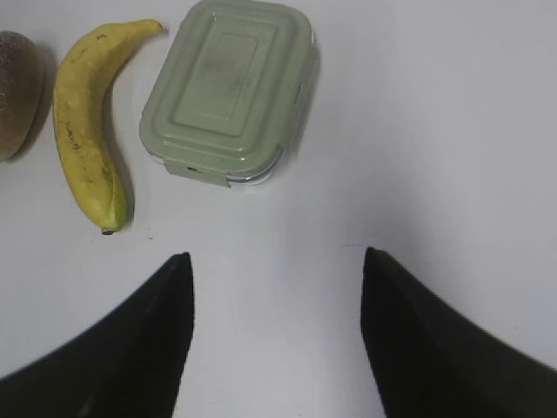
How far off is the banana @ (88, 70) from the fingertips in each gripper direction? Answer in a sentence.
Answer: In gripper coordinates, the offset from the fingertips to the banana is 149 mm left, 19 mm up and 266 mm forward.
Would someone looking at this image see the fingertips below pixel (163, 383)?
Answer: No.
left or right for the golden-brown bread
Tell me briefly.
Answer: Measured against the claw, the golden-brown bread lies left.
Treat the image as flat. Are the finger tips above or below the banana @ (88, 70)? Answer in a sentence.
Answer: The finger tips appear below the banana @ (88, 70) in the image.
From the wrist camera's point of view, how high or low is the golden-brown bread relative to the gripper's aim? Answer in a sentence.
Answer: The up/down offset of the golden-brown bread from the tool axis, in the gripper's own frame, is 21 mm up.
